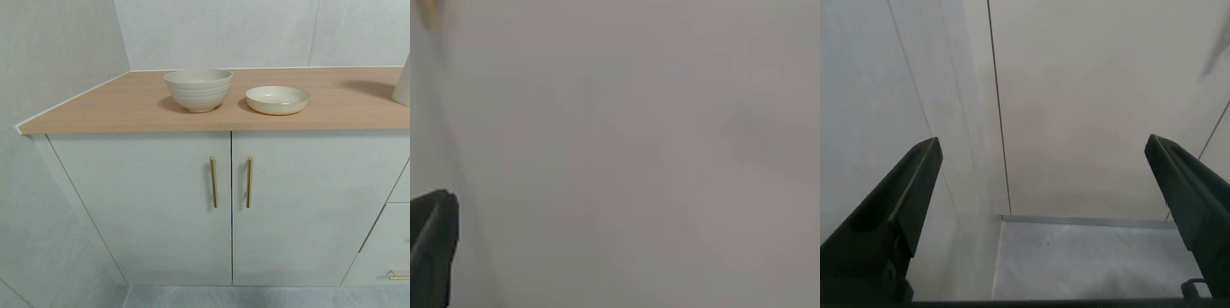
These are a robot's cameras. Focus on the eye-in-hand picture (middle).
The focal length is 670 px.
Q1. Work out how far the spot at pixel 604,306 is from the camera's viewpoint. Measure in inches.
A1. Approximately 23.7 inches.

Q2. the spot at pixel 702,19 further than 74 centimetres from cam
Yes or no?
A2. No.

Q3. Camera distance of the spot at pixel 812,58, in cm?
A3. Approximately 39.2 centimetres.

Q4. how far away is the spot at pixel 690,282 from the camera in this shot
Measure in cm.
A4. Approximately 54.4 centimetres.

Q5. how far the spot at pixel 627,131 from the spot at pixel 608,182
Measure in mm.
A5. Approximately 53 millimetres.

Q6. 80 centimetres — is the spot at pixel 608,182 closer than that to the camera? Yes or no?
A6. Yes.

